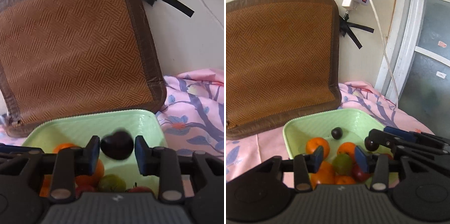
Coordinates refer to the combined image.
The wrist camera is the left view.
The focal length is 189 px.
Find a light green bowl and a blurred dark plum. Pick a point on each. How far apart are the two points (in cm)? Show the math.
Light green bowl: at (146, 118), depth ≈ 23.9 cm
Blurred dark plum: at (117, 145), depth ≈ 13.3 cm
Difference in the image plane ≈ 3.8 cm
Depth difference = 23.9 - 13.3 = 10.6 cm
Total distance = √(difference in the image plane² + depth difference²) = √(3.8² + 10.6²) = 11.3 cm
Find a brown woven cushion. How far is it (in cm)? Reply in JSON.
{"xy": [70, 52], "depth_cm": 38.3}
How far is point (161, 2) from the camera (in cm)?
36.8
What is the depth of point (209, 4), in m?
0.368
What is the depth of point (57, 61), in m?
0.388
